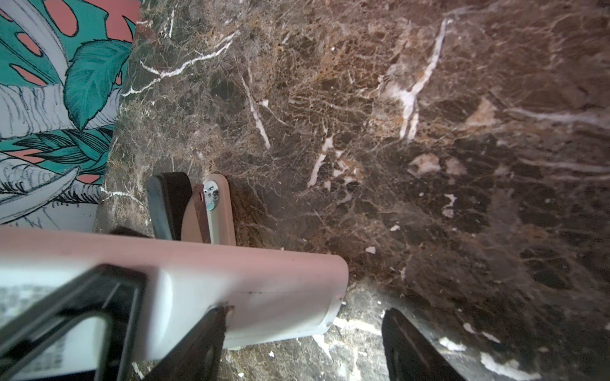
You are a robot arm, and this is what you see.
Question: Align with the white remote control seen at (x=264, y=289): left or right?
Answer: Left

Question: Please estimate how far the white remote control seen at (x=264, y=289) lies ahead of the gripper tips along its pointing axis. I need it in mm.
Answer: 9 millimetres

